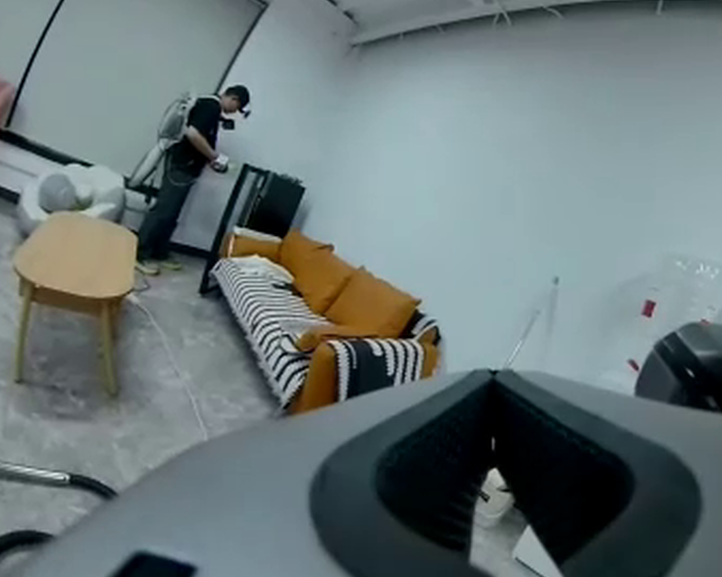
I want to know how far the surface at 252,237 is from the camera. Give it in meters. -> Roughly 2.506 m.
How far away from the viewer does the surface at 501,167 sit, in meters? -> It's 1.543 m away.
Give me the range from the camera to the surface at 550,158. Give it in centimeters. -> That's 131.6 cm.
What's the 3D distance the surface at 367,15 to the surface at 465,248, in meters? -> It comes to 2.834 m.
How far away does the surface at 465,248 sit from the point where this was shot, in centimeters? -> 168.7 cm from the camera.
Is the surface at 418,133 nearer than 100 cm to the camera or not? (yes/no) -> no
